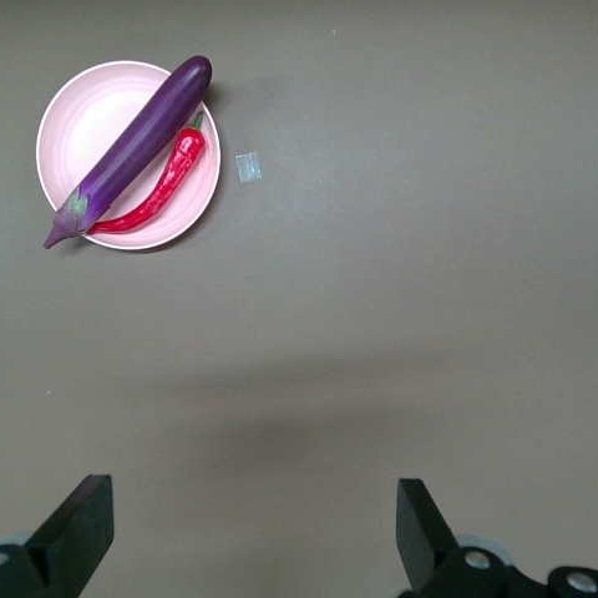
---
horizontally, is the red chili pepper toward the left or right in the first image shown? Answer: left
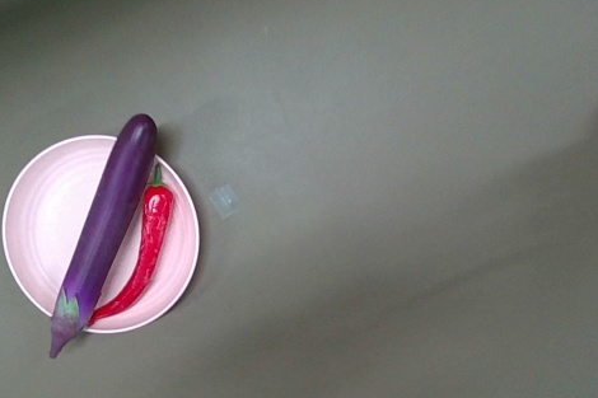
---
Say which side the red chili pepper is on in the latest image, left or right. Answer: left
